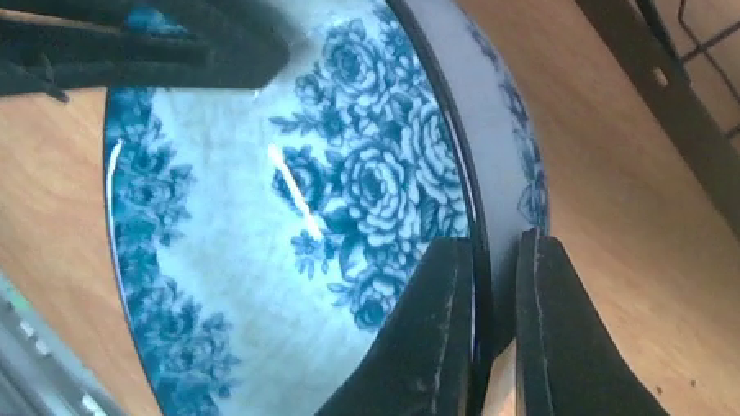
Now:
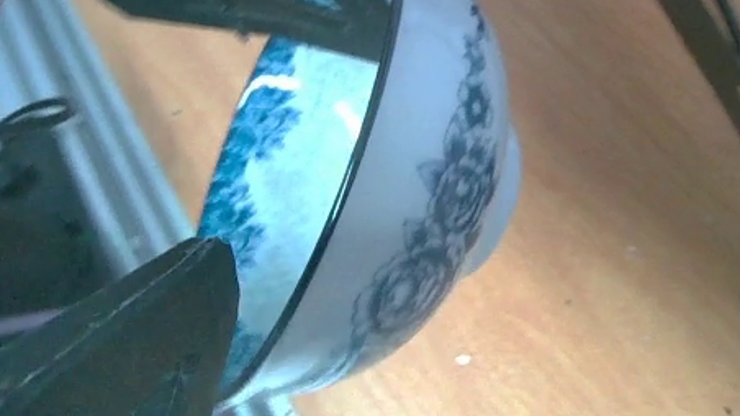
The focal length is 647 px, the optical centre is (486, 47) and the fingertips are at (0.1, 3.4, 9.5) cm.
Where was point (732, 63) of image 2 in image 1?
[647, 42]
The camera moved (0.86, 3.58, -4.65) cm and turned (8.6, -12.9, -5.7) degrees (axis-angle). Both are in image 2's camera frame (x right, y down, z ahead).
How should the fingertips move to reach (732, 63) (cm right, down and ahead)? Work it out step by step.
Match in image 1: (647, 42)
Lens distortion: small
Corrected for the turn = (647, 42) rotated by (-8.6, 12.9, 5.7) degrees = (812, 169)
Parallax in y = 169 - 63 = 106 px
Pixels from centre = 169 - 47 = 122 px
Depth = (focal length × move down - pixels from centre × move ahead) / parallax = (647 × 3.58 - 122 × (-4.65)) / 106 = (2316.26 - (-567.3)) / 106 = 2883.56 / 106 = 27.2 cm
Right of the camera = (x - centre x) × depth / focal length = (732 - 486) × 27.2 / 647 = 10.3 cm
Down from the camera = (y - centre y) × depth / focal length = (63 - 47) × 27.2 / 647 = 0.7 cm
From the fingertips = (right, down, depth) - fingertips = (10.3, 0.7, 27.2) - (0.1, 3.4, 9.5) = (10.2, -2.7, 17.7) cm
Would the fingertips close on that exact spot? no
